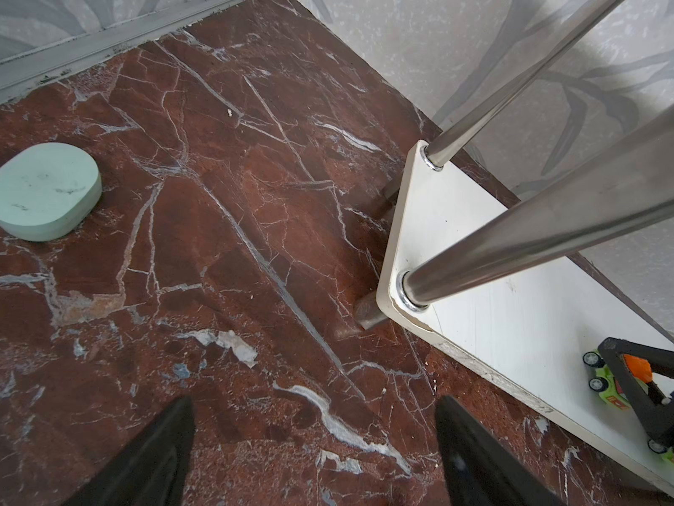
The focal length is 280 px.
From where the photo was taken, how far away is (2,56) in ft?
0.756

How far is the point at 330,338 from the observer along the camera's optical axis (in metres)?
0.237

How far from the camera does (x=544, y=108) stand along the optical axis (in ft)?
1.579

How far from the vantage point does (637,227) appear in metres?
0.118

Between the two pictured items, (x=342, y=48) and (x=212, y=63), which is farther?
(x=342, y=48)

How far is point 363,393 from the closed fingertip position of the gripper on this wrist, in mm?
151

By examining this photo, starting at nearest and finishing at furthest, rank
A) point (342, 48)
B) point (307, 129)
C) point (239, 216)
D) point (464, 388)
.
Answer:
point (239, 216), point (464, 388), point (307, 129), point (342, 48)

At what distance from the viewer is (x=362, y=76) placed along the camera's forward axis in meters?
0.449

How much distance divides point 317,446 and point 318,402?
2.6 centimetres

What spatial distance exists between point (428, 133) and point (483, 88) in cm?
11.5

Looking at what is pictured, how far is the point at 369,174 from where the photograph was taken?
354mm

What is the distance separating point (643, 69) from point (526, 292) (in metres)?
0.378

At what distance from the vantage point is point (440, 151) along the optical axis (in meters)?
0.292

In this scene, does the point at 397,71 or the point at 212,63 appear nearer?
the point at 212,63

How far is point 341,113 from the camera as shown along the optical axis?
378 mm

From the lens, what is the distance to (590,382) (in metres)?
0.280

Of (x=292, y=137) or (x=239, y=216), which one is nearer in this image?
(x=239, y=216)

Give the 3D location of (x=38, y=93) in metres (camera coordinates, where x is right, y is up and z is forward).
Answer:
(-0.222, 0.111, 0.194)

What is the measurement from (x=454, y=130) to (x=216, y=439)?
303 mm

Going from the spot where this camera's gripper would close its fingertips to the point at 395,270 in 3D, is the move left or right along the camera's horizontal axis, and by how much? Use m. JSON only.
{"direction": "right", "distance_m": 0.050}

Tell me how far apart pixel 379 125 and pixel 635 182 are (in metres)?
0.338

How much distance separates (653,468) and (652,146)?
0.323 metres

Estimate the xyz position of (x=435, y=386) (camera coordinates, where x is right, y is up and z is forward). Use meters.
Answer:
(0.091, -0.116, 0.272)

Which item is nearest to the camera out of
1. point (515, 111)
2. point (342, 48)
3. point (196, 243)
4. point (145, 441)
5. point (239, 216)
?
point (145, 441)

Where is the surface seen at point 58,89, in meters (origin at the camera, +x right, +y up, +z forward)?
(-0.214, 0.118, 0.203)

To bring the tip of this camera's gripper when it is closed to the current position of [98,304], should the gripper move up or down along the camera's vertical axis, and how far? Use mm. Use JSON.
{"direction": "up", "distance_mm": 21}

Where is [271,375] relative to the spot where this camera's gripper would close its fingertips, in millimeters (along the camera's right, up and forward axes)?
(-40, -32, 107)
